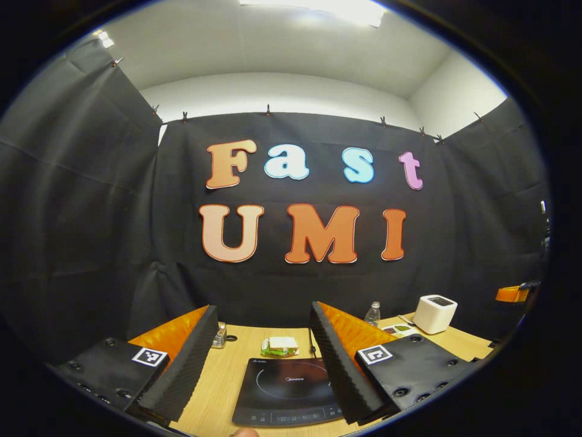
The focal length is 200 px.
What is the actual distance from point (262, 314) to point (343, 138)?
1.100 meters

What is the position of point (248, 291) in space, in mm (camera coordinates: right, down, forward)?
(-192, 399, 853)

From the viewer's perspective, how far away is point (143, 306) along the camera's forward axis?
58.4cm

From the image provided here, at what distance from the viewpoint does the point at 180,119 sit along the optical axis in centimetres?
99.1

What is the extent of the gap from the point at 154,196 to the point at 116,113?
551 mm

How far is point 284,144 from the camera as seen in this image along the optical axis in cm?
94.7

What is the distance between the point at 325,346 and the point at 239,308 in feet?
2.970

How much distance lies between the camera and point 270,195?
2.961 ft

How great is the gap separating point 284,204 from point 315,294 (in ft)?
1.610

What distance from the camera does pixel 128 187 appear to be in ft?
2.055

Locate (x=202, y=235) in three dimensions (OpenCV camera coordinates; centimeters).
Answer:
(-42.9, 9.7, 87.5)

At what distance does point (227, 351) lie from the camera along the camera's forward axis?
533 mm

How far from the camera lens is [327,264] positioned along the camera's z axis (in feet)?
2.752

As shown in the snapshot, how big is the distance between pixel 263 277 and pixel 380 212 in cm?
65.4

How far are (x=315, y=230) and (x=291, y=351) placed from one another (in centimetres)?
58.5

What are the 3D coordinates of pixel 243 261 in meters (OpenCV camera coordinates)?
(-0.220, 0.233, 0.872)

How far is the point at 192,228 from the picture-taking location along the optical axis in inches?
34.90

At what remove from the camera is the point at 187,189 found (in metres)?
0.916
